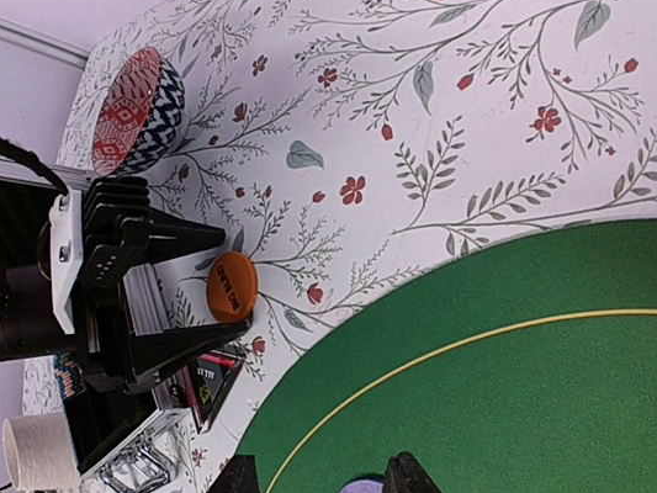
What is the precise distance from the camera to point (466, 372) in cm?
17.2

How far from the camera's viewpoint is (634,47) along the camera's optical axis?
0.143m

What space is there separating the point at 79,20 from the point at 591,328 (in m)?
0.718

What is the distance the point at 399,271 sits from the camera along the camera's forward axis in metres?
0.203

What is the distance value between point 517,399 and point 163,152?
29.6 centimetres

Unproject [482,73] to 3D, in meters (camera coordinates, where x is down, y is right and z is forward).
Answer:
(-0.087, 0.078, 0.190)

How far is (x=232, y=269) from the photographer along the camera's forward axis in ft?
0.887

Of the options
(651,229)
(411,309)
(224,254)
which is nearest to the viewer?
(651,229)

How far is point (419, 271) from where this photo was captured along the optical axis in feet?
0.645

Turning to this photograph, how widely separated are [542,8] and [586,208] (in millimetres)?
107

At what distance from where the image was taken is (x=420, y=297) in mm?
192

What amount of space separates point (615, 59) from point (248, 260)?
9.30 inches

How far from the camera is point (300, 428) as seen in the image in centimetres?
22.0

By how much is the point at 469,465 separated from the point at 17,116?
802 millimetres

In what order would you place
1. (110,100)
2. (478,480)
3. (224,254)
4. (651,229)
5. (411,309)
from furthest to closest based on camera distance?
(110,100)
(224,254)
(411,309)
(478,480)
(651,229)

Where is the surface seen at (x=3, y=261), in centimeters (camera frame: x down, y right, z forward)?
(1.4, -33.4, 34.2)

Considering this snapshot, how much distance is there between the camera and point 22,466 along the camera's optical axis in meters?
0.332

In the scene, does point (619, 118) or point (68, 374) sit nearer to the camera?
point (619, 118)

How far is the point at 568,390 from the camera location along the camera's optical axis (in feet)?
0.474

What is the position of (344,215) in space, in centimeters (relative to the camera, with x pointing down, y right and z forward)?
(-1.7, 0.9, 22.8)

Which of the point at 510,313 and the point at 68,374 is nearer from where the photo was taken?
the point at 510,313

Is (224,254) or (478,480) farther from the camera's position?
(224,254)

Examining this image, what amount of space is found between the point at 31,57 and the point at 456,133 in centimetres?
75.1
